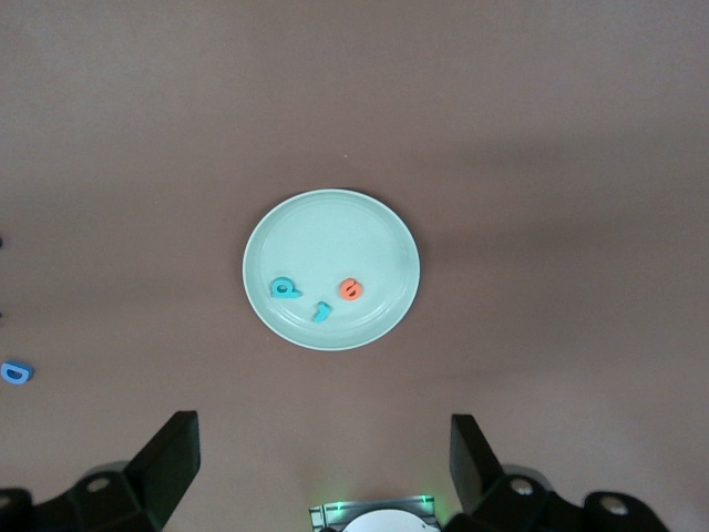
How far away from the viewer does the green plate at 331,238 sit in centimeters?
48.8 cm

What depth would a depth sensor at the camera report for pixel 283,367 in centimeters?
56.1 cm

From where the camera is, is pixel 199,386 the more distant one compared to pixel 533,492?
yep

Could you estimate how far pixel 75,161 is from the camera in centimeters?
44.6 cm

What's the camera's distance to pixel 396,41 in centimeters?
41.5 cm

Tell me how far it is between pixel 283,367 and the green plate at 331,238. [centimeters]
19.1 cm

